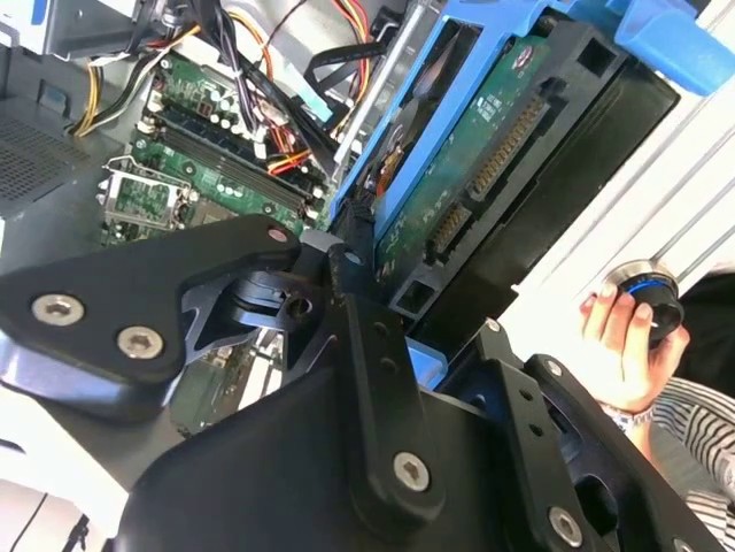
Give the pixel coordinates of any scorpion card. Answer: I'd need a view that shows the scorpion card, and this one doesn't.
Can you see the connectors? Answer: Yes
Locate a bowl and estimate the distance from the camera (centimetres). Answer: The camera can't see the bowl from here.
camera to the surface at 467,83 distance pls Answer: 12.1 cm
